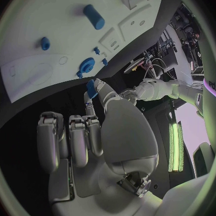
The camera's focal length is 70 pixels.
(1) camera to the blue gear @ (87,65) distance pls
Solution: The depth of the blue gear @ (87,65) is 204 millimetres.
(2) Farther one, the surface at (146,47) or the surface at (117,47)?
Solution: Comparing the surface at (117,47) and the surface at (146,47), the more distant object is the surface at (146,47).
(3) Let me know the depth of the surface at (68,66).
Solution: The surface at (68,66) sits 156 millimetres from the camera.
